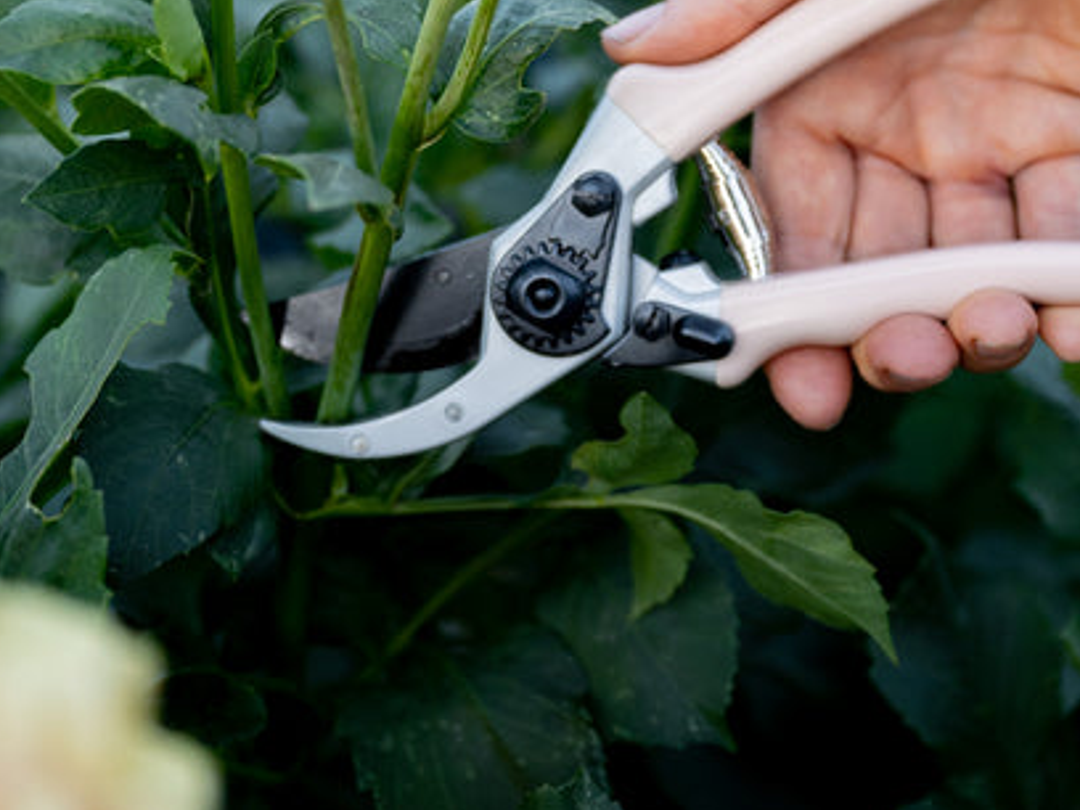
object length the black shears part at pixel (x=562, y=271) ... 3.8cm
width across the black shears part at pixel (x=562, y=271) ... 2.0cm
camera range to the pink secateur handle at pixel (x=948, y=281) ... 56.9cm
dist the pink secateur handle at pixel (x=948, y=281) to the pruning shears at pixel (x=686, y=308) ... 5.5cm
